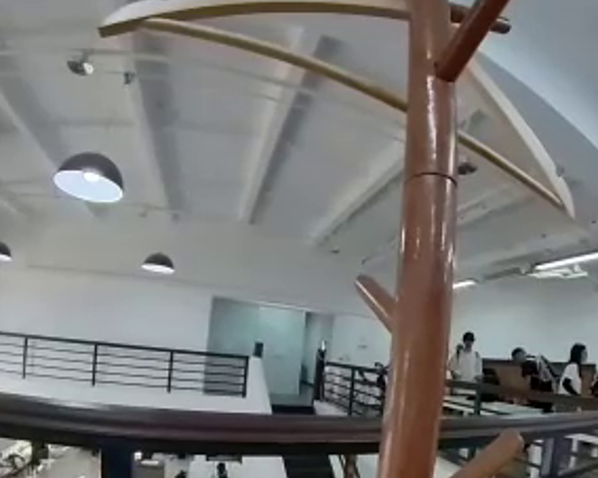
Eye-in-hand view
1. What's the range from the camera to pixel (350, 295)?
The camera sees pixel (350, 295) at a depth of 6.32m.
2. I'd like to know the distance between pixel (413, 241) and pixel (350, 295).
Pixel (413, 241) and pixel (350, 295) sit about 6.32m from each other.
3. How long would a straight line from pixel (390, 97) to pixel (247, 137) be?
Straight-line distance, pixel (390, 97) to pixel (247, 137): 4.00m.
4. Depth of pixel (158, 289) from the viewer?
Pixel (158, 289) is at a depth of 5.44m.
